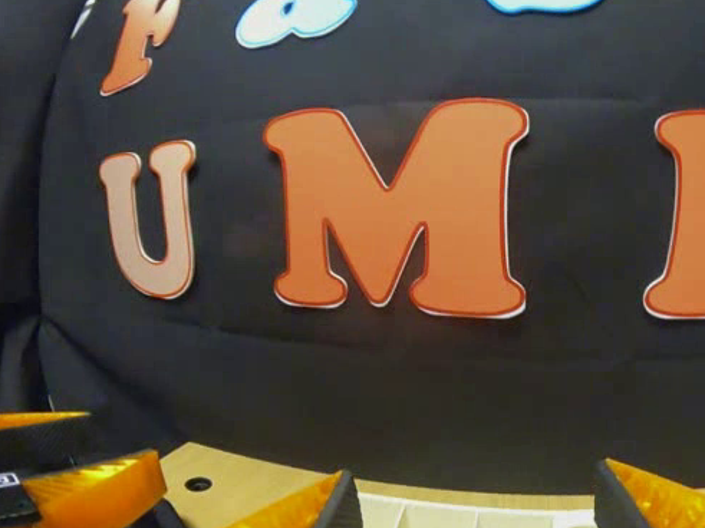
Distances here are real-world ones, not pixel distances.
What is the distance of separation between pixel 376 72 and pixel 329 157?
0.500ft

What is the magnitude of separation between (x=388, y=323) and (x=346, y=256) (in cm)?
12.2

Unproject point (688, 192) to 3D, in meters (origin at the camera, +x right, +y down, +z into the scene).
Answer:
(0.405, -0.106, 0.457)

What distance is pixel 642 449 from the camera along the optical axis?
21.65 inches

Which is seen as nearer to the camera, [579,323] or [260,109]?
[579,323]

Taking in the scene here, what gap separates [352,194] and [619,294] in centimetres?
38.0

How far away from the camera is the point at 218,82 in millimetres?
705

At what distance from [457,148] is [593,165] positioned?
17.1 cm

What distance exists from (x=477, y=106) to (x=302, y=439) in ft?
2.204

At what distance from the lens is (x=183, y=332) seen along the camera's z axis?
0.806 metres

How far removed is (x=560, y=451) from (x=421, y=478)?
0.247 meters

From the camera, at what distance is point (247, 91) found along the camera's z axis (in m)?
0.683

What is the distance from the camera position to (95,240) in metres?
0.864

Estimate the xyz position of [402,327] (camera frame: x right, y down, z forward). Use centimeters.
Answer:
(6.9, 10.1, 63.9)

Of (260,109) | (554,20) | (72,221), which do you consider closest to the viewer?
(554,20)

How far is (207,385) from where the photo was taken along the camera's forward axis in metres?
0.822

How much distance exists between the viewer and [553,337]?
562 mm

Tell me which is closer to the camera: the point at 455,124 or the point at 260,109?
the point at 455,124

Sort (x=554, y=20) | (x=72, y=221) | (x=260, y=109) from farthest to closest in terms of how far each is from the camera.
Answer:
(x=72, y=221)
(x=260, y=109)
(x=554, y=20)

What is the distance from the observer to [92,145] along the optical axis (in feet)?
2.725

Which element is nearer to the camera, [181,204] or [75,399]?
[181,204]

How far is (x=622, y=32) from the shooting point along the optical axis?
1.536ft

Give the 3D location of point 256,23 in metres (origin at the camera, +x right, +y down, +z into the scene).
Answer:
(-0.187, -0.458, 0.688)
